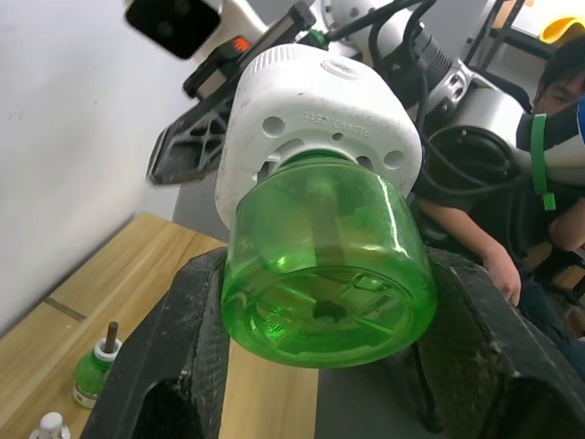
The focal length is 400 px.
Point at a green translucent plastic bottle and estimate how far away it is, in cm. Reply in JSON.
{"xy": [329, 287], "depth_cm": 7.4}
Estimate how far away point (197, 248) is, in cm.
54.3
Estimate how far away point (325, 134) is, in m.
0.10
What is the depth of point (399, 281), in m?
0.07
